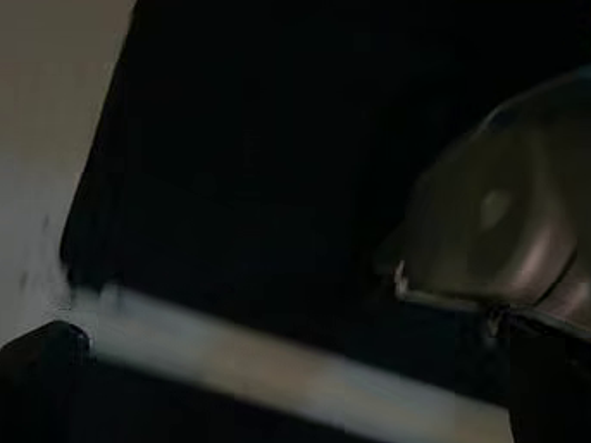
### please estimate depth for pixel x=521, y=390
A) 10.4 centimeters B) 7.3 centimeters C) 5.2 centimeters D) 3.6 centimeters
A)

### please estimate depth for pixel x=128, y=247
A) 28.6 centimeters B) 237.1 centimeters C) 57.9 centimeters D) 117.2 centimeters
C)

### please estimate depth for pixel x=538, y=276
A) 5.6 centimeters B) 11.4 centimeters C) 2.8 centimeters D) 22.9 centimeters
D)

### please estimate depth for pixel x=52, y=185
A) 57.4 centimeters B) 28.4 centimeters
A)

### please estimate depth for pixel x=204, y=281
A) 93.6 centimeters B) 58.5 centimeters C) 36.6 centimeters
B)

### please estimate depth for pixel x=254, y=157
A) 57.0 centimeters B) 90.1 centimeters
A)

